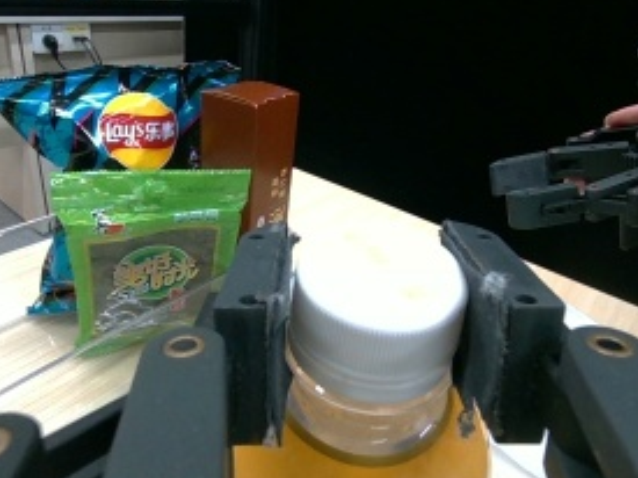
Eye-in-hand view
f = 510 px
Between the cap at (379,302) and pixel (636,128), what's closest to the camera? That's the cap at (379,302).
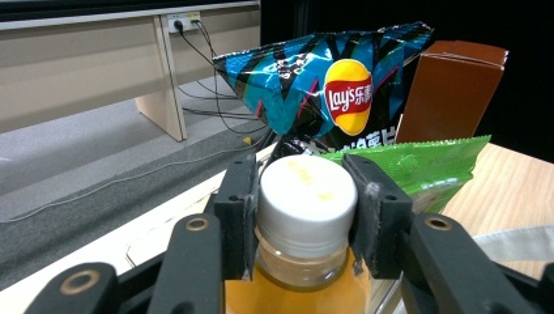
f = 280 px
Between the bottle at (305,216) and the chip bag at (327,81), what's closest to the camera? That's the bottle.
